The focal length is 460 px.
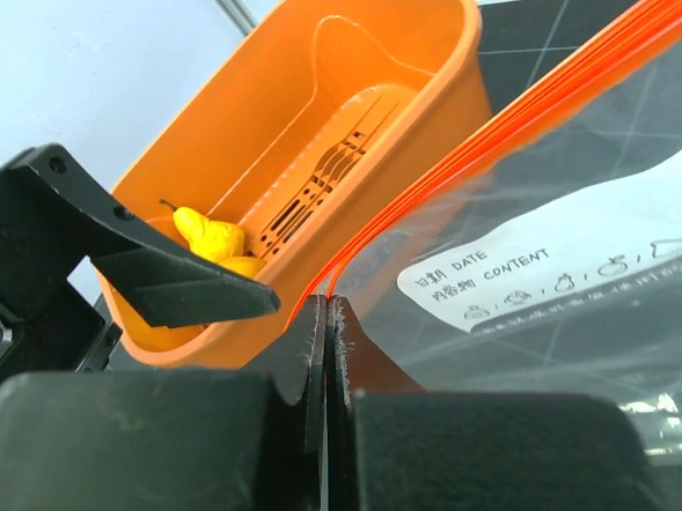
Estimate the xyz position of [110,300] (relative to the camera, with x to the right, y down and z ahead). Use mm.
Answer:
(-208, 40, 405)

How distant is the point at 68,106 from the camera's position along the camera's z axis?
67.7cm

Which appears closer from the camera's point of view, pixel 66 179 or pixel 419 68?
pixel 66 179

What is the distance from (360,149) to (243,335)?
29.0cm

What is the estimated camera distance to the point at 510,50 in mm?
514

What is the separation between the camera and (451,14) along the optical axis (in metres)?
0.361

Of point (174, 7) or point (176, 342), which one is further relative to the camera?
point (174, 7)

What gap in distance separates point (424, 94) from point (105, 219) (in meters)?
0.215

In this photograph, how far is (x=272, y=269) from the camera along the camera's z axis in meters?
0.306

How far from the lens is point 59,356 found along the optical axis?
0.190 metres

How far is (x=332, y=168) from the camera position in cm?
53.9

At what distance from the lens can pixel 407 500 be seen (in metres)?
0.036

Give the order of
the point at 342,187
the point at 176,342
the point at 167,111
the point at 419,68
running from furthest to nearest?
the point at 167,111 > the point at 419,68 > the point at 176,342 > the point at 342,187

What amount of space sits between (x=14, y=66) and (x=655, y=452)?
2.726 ft

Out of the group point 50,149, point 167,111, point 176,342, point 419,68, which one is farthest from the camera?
point 167,111

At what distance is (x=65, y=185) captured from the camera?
0.613 ft

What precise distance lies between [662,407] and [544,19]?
16.66 inches

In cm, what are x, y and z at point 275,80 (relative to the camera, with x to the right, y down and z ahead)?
(-7.6, -20.2, 51.9)

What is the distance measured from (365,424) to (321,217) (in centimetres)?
27.1

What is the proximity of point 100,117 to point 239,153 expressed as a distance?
33.1cm

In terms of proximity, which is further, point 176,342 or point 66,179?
point 176,342

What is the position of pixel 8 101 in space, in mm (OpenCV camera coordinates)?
(-465, -216, 621)

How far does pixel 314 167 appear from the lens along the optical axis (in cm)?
56.0
